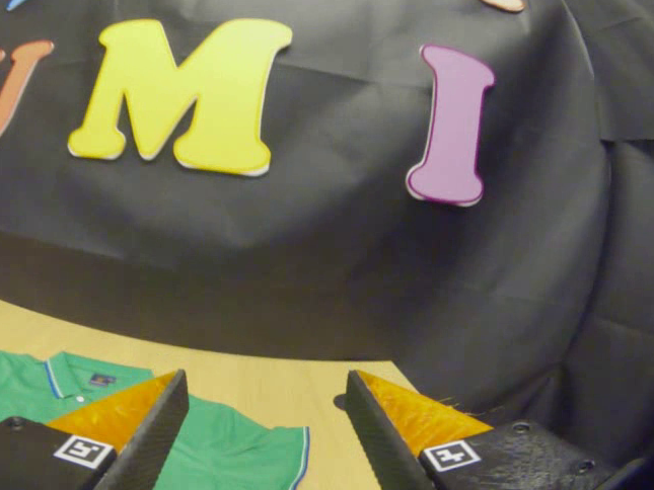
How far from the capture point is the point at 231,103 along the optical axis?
43.7cm

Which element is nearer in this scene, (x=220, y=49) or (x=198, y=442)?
(x=198, y=442)

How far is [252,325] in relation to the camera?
525 mm

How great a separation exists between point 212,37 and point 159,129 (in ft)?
0.691

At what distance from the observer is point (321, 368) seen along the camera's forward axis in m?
0.561

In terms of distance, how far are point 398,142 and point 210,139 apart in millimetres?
288

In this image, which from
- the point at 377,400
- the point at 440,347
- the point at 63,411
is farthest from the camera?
the point at 440,347

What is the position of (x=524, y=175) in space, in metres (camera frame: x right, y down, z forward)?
(0.387, -0.142, 0.525)

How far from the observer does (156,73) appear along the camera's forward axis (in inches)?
16.02

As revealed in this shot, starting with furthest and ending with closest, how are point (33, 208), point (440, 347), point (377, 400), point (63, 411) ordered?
point (440, 347) > point (33, 208) > point (63, 411) > point (377, 400)

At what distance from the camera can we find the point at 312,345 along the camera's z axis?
0.567 meters

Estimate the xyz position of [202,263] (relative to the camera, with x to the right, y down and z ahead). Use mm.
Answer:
(-188, 34, 466)

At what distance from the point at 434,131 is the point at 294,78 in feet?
0.790

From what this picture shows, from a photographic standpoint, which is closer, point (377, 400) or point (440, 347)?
point (377, 400)

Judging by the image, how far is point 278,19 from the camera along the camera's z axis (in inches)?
17.20

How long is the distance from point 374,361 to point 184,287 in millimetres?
402

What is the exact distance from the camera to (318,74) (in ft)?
1.493

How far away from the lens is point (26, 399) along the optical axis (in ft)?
0.730

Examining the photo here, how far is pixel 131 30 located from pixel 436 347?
89.6 centimetres

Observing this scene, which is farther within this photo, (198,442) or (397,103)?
(397,103)

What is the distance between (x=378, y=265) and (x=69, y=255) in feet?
1.700

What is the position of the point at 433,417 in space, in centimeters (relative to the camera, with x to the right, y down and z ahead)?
(4.2, 7.1, 9.9)

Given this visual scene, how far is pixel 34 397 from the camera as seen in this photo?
0.236 meters
